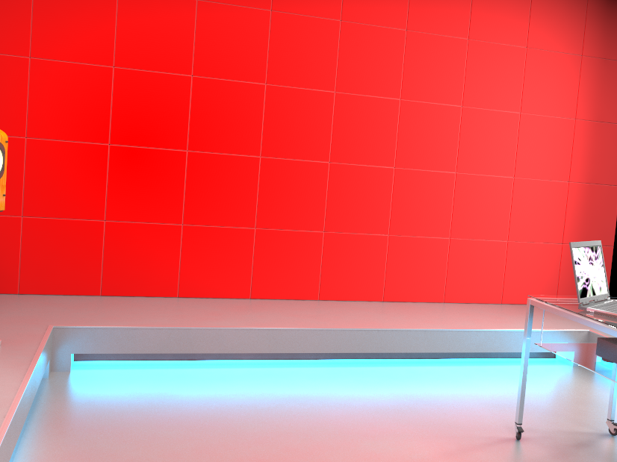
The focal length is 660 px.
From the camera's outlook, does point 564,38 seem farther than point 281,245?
Yes

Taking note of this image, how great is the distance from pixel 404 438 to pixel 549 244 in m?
2.77

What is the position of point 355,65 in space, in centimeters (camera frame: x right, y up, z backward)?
(34, 118, -468)

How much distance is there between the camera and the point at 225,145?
4.51 meters

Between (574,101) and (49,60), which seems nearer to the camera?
(49,60)

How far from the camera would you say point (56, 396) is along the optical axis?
3272mm

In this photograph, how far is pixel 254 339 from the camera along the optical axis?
3888 millimetres

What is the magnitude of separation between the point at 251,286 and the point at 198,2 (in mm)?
1953

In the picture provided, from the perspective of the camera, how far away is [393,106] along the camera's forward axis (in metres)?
4.79

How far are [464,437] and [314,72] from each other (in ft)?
8.68

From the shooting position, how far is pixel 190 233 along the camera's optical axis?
4.52 metres

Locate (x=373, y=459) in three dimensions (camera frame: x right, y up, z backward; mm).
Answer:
(277, -966, -2825)

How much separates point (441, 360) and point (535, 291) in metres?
1.34

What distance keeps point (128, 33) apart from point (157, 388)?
2265 mm

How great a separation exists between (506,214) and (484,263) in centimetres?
42

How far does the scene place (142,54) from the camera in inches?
170

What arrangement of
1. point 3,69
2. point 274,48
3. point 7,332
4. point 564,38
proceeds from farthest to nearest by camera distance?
point 564,38 → point 274,48 → point 3,69 → point 7,332

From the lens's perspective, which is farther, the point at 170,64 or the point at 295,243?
the point at 295,243

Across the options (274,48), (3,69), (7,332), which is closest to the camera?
(7,332)

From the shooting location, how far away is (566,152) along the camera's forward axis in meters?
5.20

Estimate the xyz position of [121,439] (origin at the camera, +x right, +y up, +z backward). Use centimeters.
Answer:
(-79, -88, -285)

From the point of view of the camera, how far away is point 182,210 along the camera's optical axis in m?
4.49

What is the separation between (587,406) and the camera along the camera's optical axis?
12.1 ft
